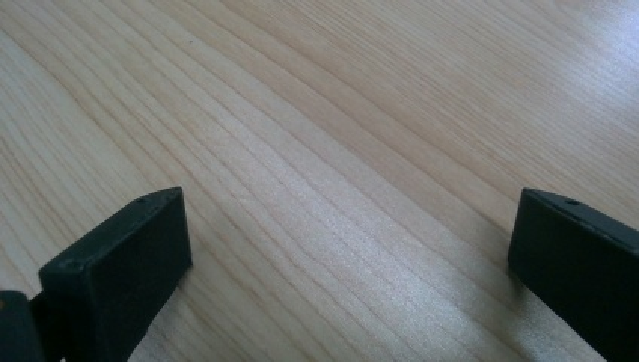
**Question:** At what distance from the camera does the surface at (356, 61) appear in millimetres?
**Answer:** Roughly 130 millimeters.

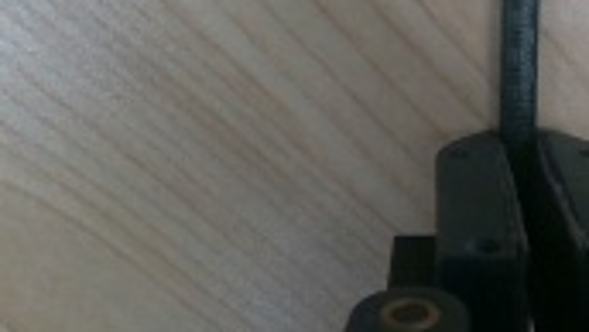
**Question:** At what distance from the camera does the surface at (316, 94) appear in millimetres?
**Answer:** Roughly 106 millimeters.

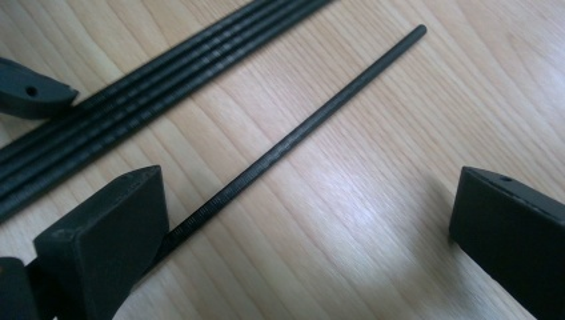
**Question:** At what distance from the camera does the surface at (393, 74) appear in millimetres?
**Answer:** Roughly 111 millimeters.

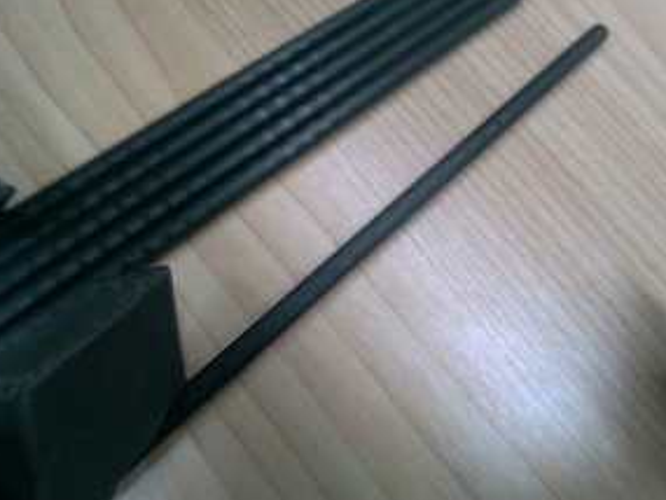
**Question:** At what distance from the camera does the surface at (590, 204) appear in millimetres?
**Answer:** Roughly 101 millimeters.

